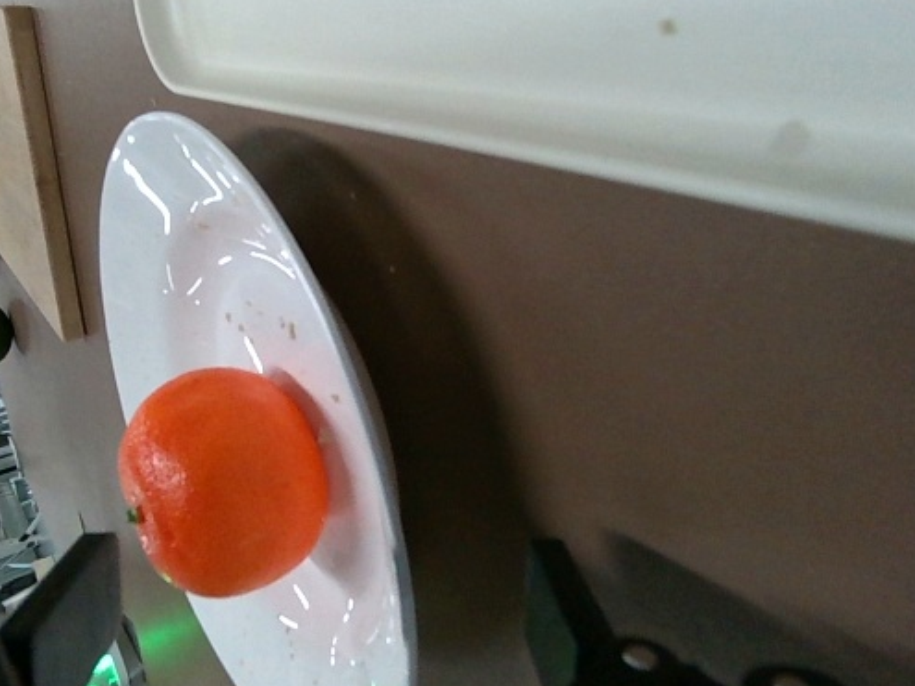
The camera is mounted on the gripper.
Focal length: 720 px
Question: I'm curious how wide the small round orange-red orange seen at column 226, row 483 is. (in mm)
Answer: 63 mm

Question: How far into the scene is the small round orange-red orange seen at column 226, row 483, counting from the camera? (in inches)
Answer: 8.5 in

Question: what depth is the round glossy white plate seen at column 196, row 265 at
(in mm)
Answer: 277 mm

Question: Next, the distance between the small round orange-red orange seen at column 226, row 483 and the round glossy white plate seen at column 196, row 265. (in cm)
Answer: 9.5 cm

